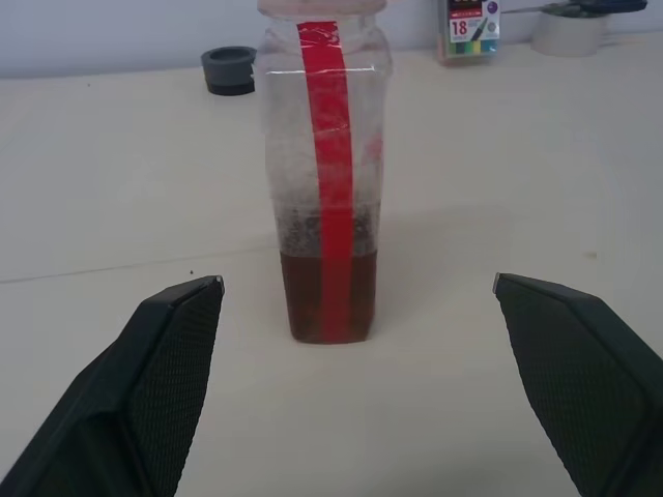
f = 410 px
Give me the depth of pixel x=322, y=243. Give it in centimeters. Around 16.2cm.
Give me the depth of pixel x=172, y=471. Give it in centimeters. Around 7.0cm.
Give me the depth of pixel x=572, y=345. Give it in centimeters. Around 7.2cm.
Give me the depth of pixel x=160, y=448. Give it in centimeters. Around 6.5cm.
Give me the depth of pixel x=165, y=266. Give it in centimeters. Around 24.0cm.
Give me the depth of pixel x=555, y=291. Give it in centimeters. Around 8.1cm.
